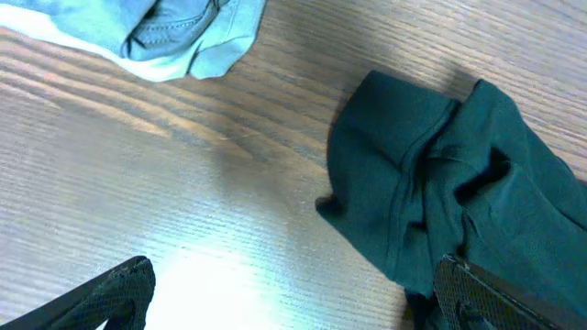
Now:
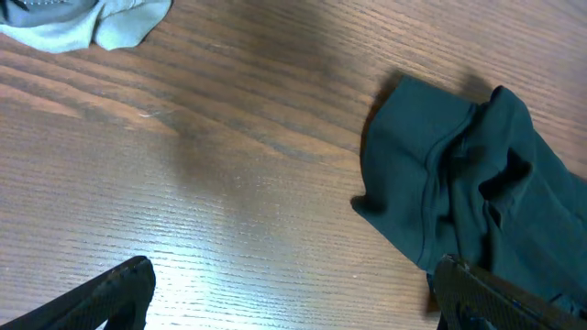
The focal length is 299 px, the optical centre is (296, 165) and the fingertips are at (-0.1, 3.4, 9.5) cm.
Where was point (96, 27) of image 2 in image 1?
[193, 59]
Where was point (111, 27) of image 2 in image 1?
[204, 60]
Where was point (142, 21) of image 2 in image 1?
[229, 54]
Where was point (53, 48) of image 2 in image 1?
[156, 77]
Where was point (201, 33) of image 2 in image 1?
[279, 65]
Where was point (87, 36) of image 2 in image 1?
[185, 67]
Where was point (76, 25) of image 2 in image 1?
[177, 58]
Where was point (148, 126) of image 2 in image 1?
[225, 149]
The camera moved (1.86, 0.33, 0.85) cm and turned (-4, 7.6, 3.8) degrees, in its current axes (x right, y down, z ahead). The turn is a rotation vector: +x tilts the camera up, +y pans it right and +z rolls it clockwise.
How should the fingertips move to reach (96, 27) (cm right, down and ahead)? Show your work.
In image 1: (193, 59)
Lens distortion: small
Corrected for the turn = (193, 59) rotated by (4, -7.6, -3.8) degrees = (134, 37)
Parallax in x = 134 - 96 = 38 px
Pixels from centre = 134 - 296 = -162 px
Depth = (focal length × move right - pixels from centre × move ahead) / parallax = (299 × 1.86 - (-162) × 0.85) / 38 = (556.14 - (-137.7)) / 38 = 693.84 / 38 = 18.3 cm
Right of the camera ≈ -12.4 cm
Down from the camera ≈ -8.6 cm
Offset = (right, down, depth) - fingertips = (-12.4, -8.6, 18.3) - (-0.1, 3.4, 9.5) = (-12.3, -12.0, 8.8) cm
If I closed now, would that point be between the fingertips? no
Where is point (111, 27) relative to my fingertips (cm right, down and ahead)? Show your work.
In image 1: (204, 60)
Lens distortion: small
Corrected for the turn = (204, 60) rotated by (4, -7.6, -3.8) degrees = (147, 38)
Parallax in x = 147 - 111 = 36 px
Pixels from centre = 147 - 296 = -149 px
Depth = (focal length × move right - pixels from centre × move ahead) / parallax = (299 × 1.86 - (-149) × 0.85) / 36 = (556.14 - (-126.65)) / 36 = 682.79 / 36 = 19.0 cm
Right of the camera ≈ -11.9 cm
Down from the camera ≈ -8.9 cm
Offset = (right, down, depth) - fingertips = (-11.9, -8.9, 19.0) - (-0.1, 3.4, 9.5) = (-11.8, -12.3, 9.5) cm
If I closed now, would that point be between the fingertips? no
